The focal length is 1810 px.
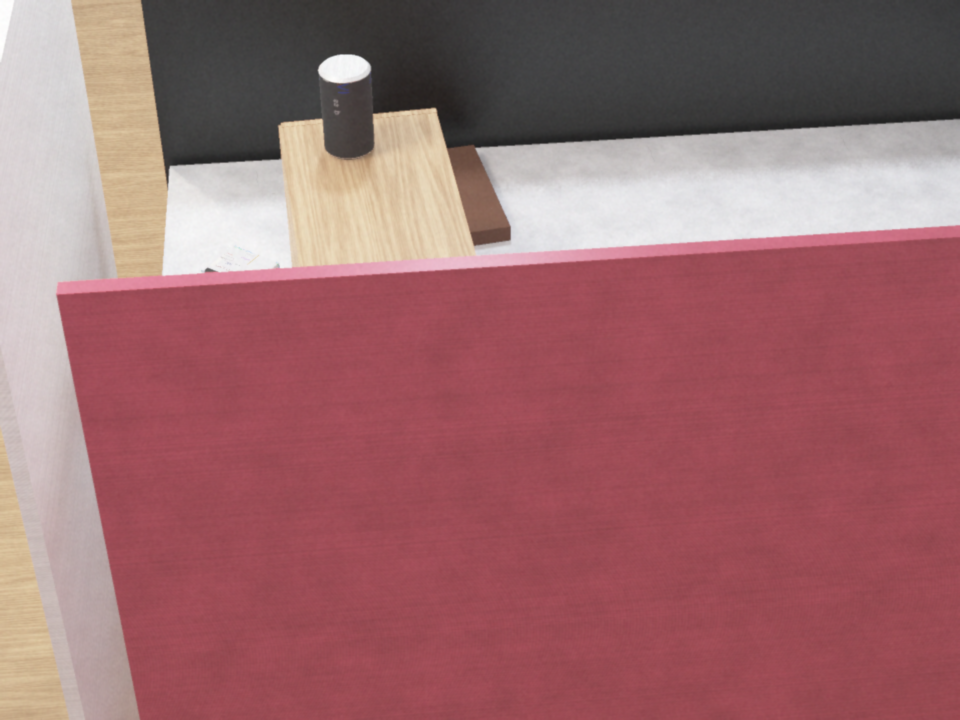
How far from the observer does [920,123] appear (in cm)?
295.4

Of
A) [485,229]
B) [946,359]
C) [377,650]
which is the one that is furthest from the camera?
[485,229]

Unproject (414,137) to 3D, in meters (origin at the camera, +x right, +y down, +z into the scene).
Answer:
(-0.087, -0.294, 2.396)

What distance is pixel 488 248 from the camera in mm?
2696

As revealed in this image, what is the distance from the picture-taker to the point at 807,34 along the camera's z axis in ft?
9.351

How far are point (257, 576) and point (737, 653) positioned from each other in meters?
0.591

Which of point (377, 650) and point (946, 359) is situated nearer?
point (946, 359)

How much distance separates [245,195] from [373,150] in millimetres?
492

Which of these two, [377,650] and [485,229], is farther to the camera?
[485,229]

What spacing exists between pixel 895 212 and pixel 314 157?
0.937 meters

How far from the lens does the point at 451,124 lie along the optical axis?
289.3 centimetres

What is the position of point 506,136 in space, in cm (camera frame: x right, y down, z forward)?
(4.3, -35.9, 291.7)

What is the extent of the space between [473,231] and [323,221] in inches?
18.65

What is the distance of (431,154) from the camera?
2364mm

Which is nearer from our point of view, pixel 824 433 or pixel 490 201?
pixel 824 433

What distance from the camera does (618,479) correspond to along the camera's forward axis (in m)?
1.981

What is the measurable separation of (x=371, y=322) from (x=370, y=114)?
58.9 centimetres

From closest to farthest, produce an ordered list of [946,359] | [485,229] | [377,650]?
[946,359] → [377,650] → [485,229]

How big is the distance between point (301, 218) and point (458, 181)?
57.5 cm

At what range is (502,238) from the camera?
8.872 ft

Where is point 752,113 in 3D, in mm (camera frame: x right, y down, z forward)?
(441, -399, 2933)

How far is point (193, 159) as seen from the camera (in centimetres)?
288.8

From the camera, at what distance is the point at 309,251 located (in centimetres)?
219.9
